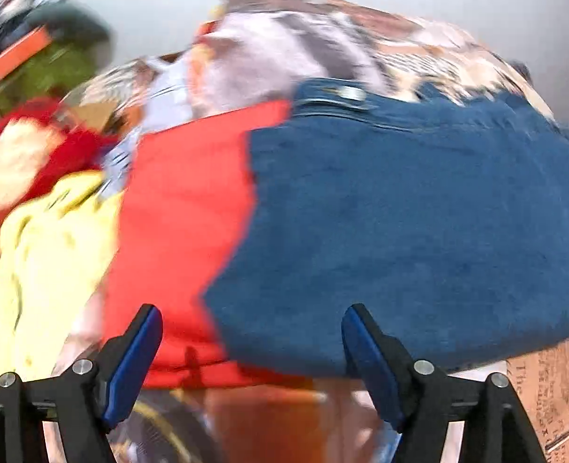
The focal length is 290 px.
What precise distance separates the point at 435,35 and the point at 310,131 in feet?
1.770

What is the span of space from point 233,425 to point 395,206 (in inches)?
6.71

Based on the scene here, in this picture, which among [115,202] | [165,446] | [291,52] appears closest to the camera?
[165,446]

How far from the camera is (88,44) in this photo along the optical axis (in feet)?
3.175

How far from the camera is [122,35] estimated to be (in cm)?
102.2

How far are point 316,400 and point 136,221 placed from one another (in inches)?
7.29

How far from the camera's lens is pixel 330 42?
382 mm

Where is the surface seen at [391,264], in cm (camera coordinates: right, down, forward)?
(6.0, 1.8, 15.1)

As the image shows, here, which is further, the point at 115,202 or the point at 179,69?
the point at 179,69

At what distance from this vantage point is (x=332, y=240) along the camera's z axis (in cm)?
15.8

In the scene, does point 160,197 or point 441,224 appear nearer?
point 441,224

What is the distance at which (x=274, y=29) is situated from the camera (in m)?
0.358

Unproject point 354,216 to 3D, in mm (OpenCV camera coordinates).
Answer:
(42, -9, 168)

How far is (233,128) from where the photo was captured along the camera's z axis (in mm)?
252

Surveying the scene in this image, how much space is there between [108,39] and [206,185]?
58.48 inches

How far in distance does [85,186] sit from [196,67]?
0.754 ft

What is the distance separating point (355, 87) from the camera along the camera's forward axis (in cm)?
20.8

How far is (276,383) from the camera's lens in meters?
0.170

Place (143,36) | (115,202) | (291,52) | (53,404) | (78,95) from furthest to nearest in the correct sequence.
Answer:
(143,36)
(78,95)
(291,52)
(115,202)
(53,404)

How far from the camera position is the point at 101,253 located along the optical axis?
0.674ft

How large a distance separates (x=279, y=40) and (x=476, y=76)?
0.343 meters

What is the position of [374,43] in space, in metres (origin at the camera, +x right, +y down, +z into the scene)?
(0.179, -0.350, 0.440)

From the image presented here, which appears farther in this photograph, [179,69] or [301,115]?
[179,69]
